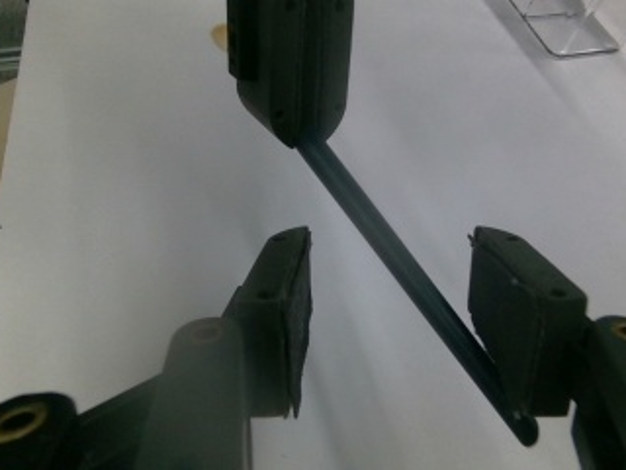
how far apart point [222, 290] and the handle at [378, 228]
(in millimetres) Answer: Approximately 98 mm
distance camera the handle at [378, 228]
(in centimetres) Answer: Approximately 10.3 cm
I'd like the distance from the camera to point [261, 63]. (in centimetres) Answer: Approximately 11.1 cm
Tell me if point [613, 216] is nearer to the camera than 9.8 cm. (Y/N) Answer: N
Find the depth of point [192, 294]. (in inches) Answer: Approximately 7.1 in
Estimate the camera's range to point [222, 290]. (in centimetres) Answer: Approximately 18.1 cm
